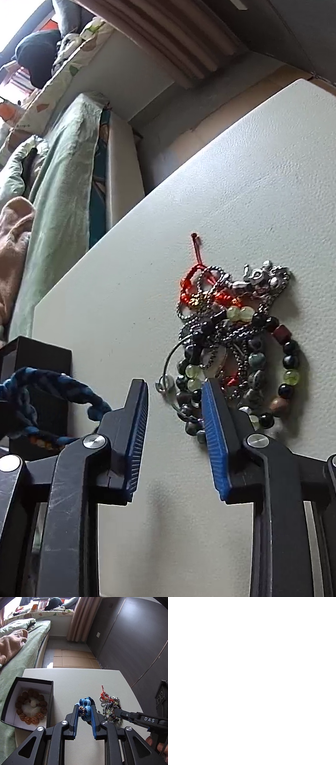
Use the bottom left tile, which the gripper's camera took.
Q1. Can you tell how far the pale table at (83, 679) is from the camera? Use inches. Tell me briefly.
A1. The camera is separated from the pale table at (83, 679) by 11.0 inches.

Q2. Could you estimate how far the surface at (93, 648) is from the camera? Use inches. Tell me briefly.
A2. Along the camera's viewing axis, the surface at (93, 648) is 53.5 inches out.

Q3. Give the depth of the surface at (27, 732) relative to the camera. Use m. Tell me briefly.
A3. Looking through the camera, the surface at (27, 732) is about 0.119 metres away.

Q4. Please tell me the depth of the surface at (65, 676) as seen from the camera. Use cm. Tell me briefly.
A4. The surface at (65, 676) has a depth from the camera of 26.7 centimetres.

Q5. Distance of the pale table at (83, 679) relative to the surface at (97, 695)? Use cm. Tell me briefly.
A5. As the crow flies, the surface at (97, 695) to the pale table at (83, 679) is 7.4 centimetres.

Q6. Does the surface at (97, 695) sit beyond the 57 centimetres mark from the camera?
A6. no

